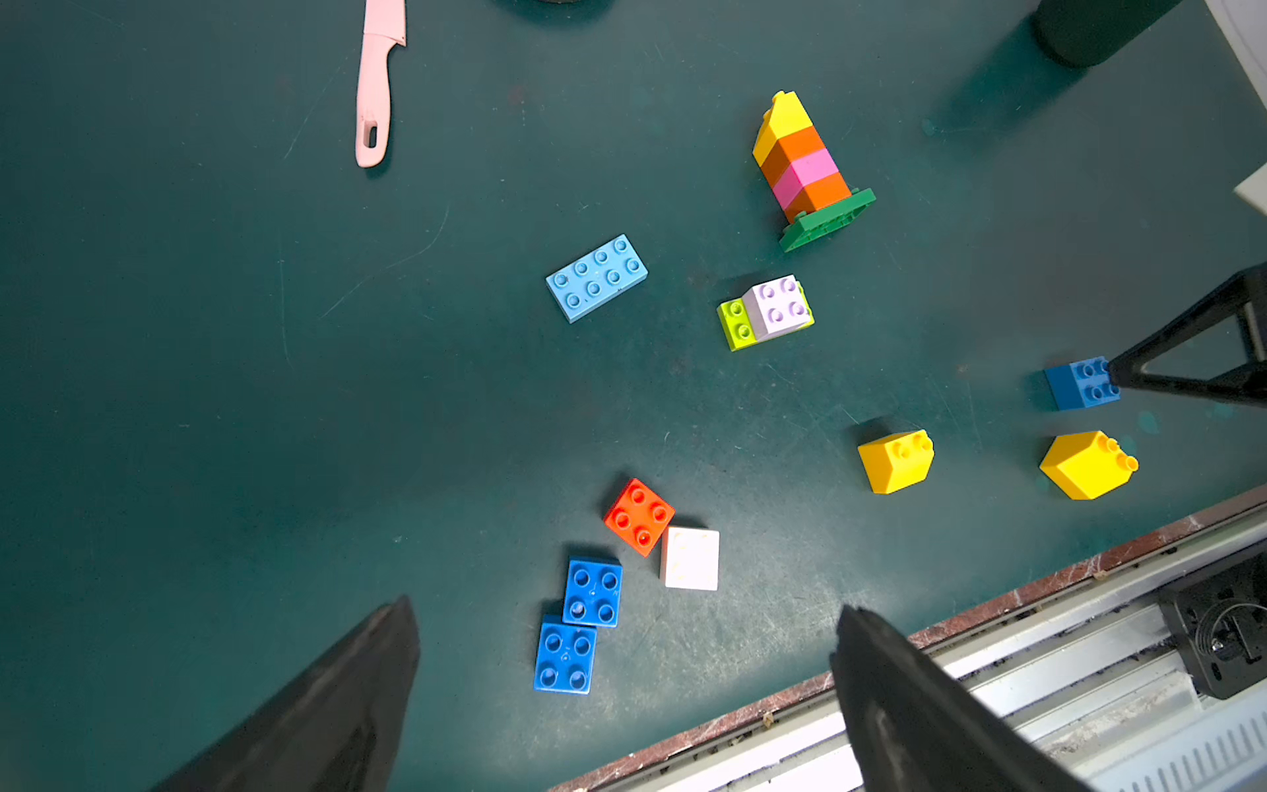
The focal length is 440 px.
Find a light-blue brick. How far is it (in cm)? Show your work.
Location: (609, 270)
Edge pixels: (557, 301), (636, 254)
Size in pixels = √((636 - 557)² + (301 - 254)²) = 92 px
Actual size ≈ 6.2 cm
Distance = focal length · actual size / size in pixels = 440 · 6.2 / 92 = 29.7 cm
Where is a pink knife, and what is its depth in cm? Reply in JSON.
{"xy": [371, 103], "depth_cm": 30.8}
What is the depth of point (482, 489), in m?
0.27
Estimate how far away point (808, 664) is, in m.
0.28
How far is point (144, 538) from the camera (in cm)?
24.6
